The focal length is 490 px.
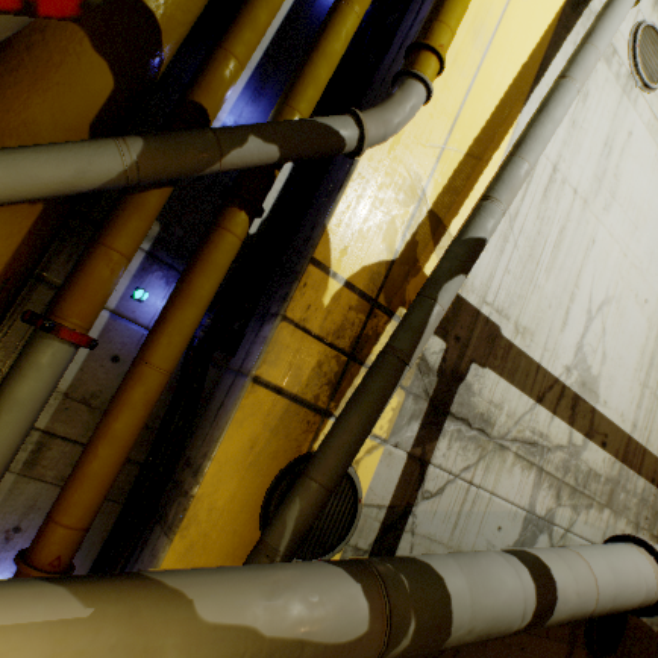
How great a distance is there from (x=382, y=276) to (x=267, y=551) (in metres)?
2.12

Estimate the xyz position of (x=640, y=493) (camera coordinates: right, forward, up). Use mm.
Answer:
(4038, 6176, -2118)

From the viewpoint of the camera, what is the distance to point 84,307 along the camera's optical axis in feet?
9.18

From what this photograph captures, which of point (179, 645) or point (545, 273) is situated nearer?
point (179, 645)

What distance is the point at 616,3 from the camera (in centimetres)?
446

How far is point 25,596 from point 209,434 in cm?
160

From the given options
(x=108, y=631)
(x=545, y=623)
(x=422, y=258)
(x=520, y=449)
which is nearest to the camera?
(x=108, y=631)

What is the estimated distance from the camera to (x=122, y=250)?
9.48 feet

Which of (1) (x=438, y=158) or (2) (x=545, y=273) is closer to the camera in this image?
(1) (x=438, y=158)

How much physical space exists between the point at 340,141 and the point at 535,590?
3154 mm

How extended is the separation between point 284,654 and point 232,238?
233cm

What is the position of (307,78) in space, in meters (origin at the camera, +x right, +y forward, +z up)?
(-0.15, 3.46, 1.81)

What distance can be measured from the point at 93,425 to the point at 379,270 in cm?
230

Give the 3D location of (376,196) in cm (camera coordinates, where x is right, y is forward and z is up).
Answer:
(38, 377, 105)

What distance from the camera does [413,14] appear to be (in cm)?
424

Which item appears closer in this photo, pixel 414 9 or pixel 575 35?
pixel 414 9

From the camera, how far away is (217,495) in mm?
3223

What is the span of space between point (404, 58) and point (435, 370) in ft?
8.25

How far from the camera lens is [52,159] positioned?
2.30 meters

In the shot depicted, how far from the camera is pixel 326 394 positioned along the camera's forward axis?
3.62m

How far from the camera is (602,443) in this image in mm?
5650

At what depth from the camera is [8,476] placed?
3.01 meters

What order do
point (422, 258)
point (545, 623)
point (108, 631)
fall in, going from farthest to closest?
point (422, 258) > point (545, 623) > point (108, 631)
